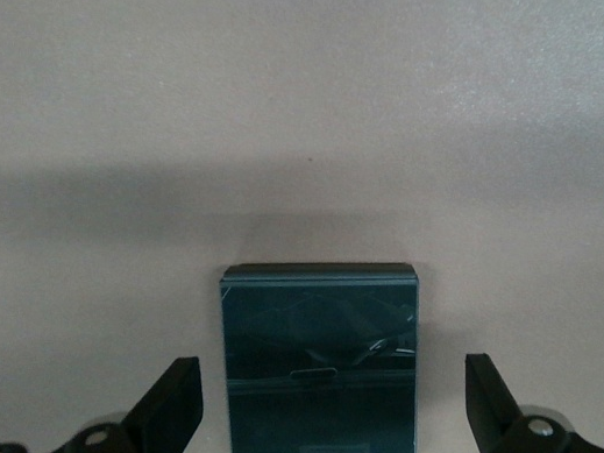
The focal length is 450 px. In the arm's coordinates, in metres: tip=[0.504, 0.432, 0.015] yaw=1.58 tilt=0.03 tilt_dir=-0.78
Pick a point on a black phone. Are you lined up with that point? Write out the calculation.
Black phone: pixel (320, 316)
Where the gripper would land: (333, 363)
Offset right in the image: about -0.004 m
Offset up in the image: about 0.019 m
Image right, in the arm's axes = (cos(yaw), sin(yaw)) = (cos(1.58), sin(1.58)) = (-0.009, 1.000)
Image up, in the arm's axes = (-sin(yaw), cos(yaw)) = (-1.000, -0.009)
Move = offset right * image right + offset up * image up = -0.004 * (-0.009, 1.000) + 0.019 * (-1.000, -0.009) = (-0.019, -0.004) m
Goal = tip + move = (0.504, 0.432) + (-0.019, -0.004) = (0.485, 0.428) m
Length of the move = sqrt((-0.019)^2 + (-0.004)^2) = 0.019 m
Lined up (within 0.02 m)? 0.019 < 0.02, so yes
